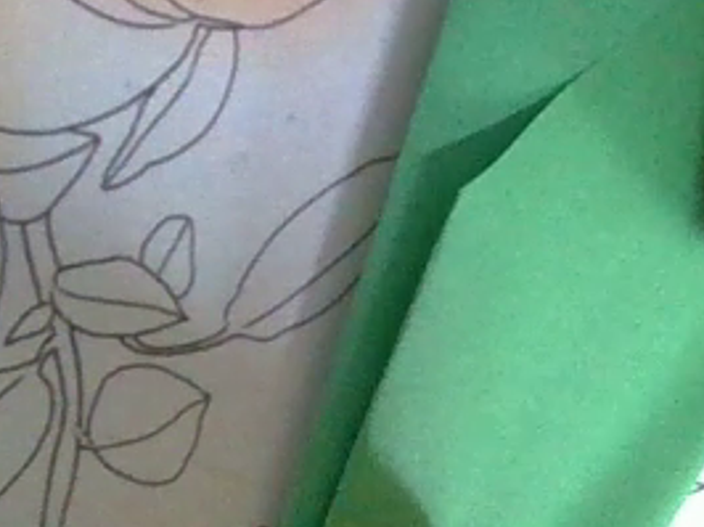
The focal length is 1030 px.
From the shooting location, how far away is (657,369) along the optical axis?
10.1 centimetres

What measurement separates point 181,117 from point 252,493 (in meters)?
0.030

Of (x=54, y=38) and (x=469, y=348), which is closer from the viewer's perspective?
(x=54, y=38)

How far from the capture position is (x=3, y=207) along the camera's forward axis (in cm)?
6.8

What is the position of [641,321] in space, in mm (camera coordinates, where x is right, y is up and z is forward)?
(28, -6, 98)

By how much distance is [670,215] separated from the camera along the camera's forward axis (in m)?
0.097

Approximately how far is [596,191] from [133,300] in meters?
0.042

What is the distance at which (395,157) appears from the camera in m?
0.082

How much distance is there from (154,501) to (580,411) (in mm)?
41

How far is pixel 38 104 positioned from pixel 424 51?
30 millimetres

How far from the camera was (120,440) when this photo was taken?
76 mm

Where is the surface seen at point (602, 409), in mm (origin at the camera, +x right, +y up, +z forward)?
(24, -14, 98)

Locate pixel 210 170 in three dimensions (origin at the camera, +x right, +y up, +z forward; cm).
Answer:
(-1.0, 0.7, 7.5)

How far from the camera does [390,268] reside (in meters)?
0.083

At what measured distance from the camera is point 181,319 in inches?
3.00

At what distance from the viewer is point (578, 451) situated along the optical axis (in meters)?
0.098

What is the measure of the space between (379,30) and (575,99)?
0.065 ft

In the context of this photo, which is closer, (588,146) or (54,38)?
(54,38)

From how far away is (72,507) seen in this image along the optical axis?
7.5 centimetres
